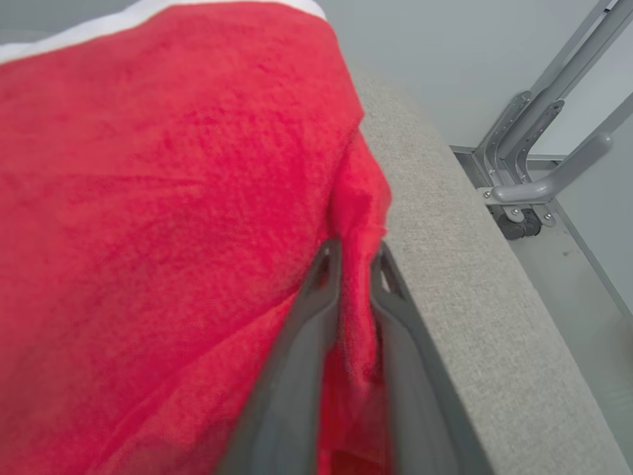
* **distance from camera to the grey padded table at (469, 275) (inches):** 8
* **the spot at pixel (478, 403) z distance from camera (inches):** 6
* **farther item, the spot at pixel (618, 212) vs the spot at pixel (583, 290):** spot at pixel (583, 290)
